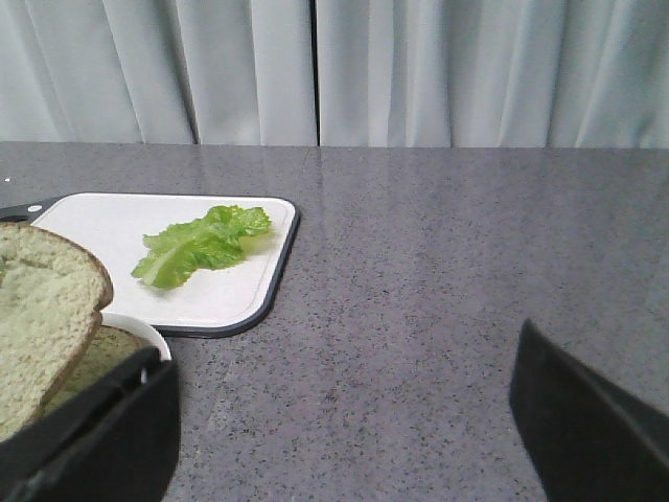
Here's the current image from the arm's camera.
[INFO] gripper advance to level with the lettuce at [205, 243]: 39.2 cm
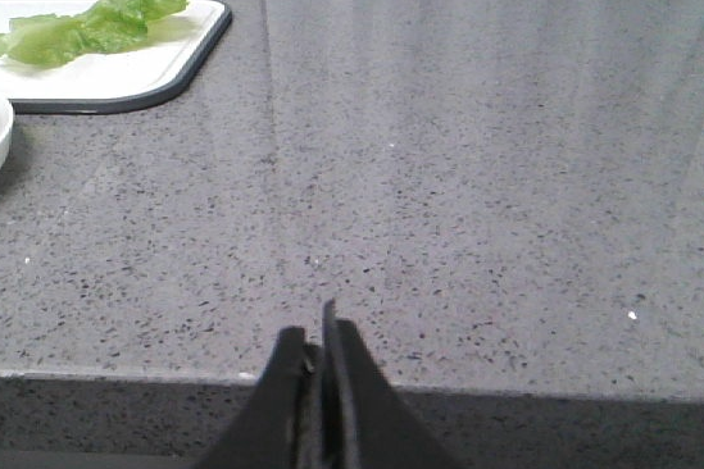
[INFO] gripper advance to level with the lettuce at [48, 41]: 34.0 cm
